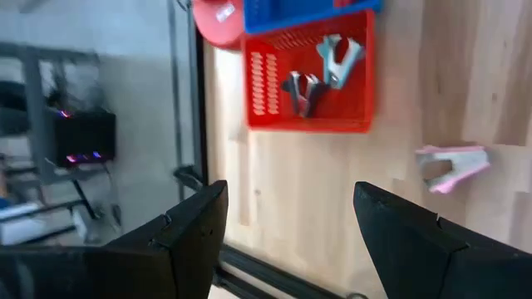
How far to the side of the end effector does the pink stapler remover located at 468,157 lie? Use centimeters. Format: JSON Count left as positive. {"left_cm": -17.6}
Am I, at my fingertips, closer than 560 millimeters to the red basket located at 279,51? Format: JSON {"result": true}
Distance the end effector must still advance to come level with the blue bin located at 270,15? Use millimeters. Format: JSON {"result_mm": 279}
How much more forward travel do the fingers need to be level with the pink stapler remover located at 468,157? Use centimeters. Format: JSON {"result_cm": 13.5}
